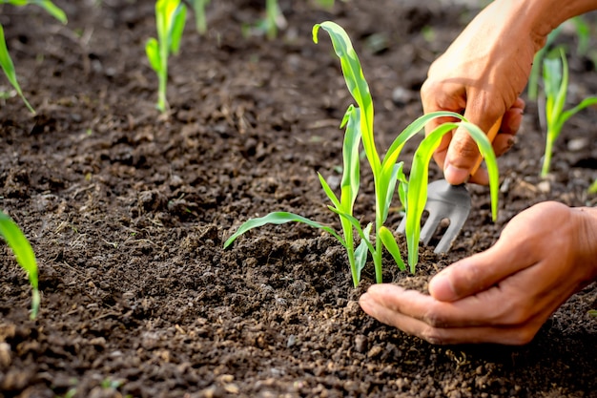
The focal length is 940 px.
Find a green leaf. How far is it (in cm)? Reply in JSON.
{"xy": [353, 84], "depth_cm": 65.2}
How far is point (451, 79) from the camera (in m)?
0.71
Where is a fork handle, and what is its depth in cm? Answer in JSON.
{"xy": [491, 137], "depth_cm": 74.9}
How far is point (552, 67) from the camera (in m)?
0.90
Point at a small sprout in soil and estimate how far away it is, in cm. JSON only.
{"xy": [380, 172], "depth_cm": 66.1}
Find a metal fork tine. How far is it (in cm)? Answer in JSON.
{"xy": [442, 210], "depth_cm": 74.8}
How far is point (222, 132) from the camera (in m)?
0.91
